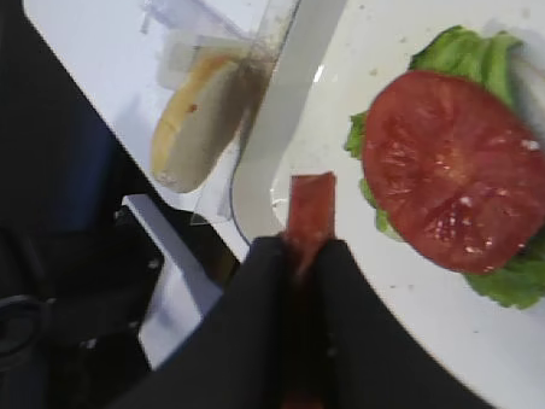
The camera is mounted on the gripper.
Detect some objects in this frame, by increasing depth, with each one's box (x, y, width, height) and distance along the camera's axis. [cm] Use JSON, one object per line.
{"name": "red tomato", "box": [283, 173, 53, 103], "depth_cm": 11.4}
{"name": "green lettuce leaf", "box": [479, 31, 43, 78], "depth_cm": 22.7}
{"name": "green lettuce leaf", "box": [446, 37, 41, 49], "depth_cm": 23.1}
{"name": "green lettuce leaf", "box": [409, 25, 72, 49], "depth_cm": 24.0}
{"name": "green lettuce leaf", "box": [344, 112, 23, 47], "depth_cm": 26.9}
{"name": "green lettuce leaf", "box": [359, 179, 44, 62], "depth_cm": 27.1}
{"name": "bread bun", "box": [151, 53, 102, 140], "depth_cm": 31.7}

